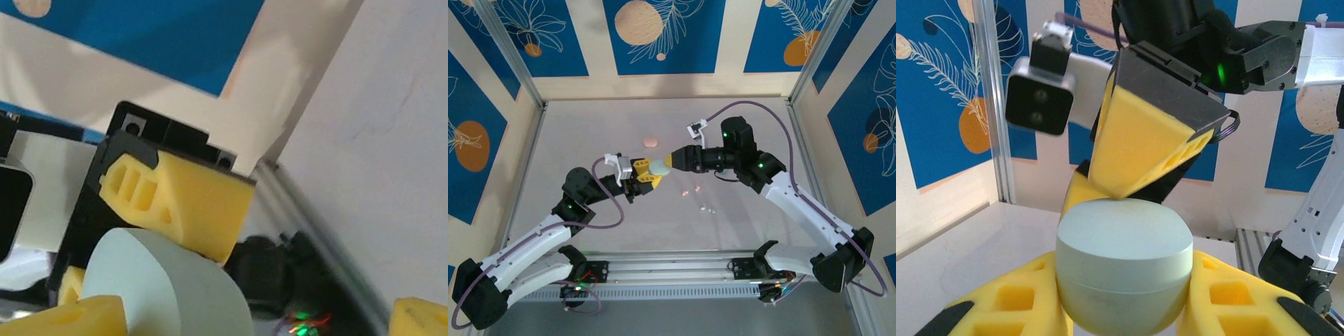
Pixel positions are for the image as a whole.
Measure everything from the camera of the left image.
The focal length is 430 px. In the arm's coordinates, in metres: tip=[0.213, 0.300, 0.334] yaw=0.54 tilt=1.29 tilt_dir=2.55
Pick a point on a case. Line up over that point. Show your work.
Case: at (194, 332)
Going straight down, the gripper lands at: (257, 315)
Gap right in the picture: about -0.003 m
Gap up in the picture: about -0.005 m
Picture right, in the arm's axes = (cos(yaw), sin(yaw)) = (cos(0.54), sin(0.54)) = (0.858, 0.514)
Picture up, in the arm's axes = (-sin(yaw), cos(yaw)) = (-0.514, 0.858)
Move = gap right * picture right + gap up * picture up = -0.003 * (0.858, 0.514) + (-0.005) * (-0.514, 0.858) = (0.000, -0.006) m
Target = tip + move = (0.213, 0.300) + (0.000, -0.006) = (0.213, 0.294) m
Length of the move = sqrt(0.000^2 + (-0.006)^2) = 0.006 m
Lined up before the move (within 0.02 m)? 0.006 < 0.02, so yes
